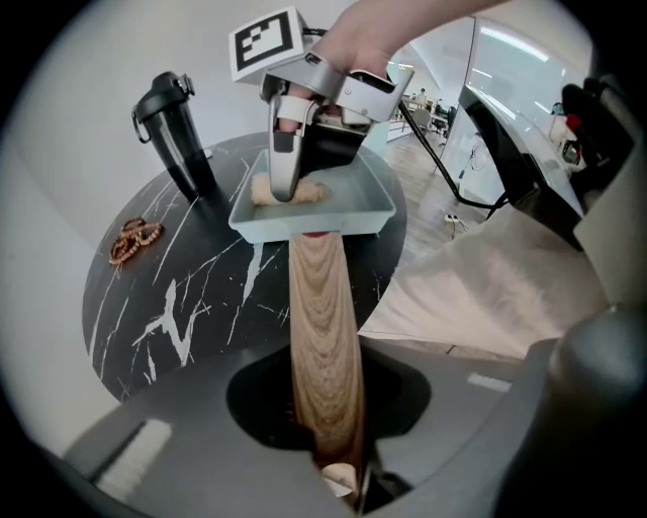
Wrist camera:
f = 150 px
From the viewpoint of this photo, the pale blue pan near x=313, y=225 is 13.3cm away.
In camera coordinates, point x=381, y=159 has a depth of 28.8cm.
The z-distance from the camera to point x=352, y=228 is 14.0cm.
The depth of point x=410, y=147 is 241.1cm.
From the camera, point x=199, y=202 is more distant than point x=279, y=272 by 7.3cm.
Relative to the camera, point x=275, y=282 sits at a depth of 13.6cm.
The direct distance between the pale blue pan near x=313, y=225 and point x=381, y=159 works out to 28.0cm.
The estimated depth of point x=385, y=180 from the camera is 23.3cm.
